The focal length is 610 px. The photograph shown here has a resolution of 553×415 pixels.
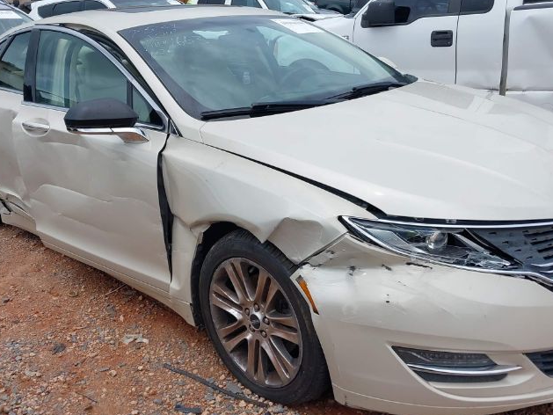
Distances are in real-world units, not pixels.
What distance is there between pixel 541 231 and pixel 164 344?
200 cm

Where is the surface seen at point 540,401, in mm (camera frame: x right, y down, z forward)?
(959, 705, 2187)

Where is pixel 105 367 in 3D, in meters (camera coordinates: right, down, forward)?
(-0.86, 0.80, 3.11)

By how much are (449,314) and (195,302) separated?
4.31ft

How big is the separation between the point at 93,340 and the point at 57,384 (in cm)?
39

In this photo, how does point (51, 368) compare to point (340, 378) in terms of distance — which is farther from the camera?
point (51, 368)

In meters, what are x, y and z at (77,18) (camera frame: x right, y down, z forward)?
(-1.20, -1.14, 3.72)

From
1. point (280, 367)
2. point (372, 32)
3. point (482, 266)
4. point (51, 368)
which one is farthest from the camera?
point (372, 32)

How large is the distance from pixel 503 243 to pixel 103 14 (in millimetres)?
2729

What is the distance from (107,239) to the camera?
10.9ft

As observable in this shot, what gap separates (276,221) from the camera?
91.9 inches

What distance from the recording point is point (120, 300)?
3.78 metres

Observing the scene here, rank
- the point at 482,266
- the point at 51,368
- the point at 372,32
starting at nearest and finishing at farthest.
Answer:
the point at 482,266, the point at 51,368, the point at 372,32

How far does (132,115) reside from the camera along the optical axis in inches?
114

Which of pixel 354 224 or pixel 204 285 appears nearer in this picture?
pixel 354 224

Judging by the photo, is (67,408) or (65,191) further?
(65,191)

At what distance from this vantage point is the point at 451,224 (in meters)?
2.13

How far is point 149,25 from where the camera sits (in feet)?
11.1

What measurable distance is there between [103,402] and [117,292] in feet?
3.67

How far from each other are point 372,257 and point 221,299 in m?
0.89

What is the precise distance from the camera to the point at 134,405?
2805 millimetres

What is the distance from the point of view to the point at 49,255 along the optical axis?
452 centimetres

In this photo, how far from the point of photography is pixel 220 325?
285 centimetres
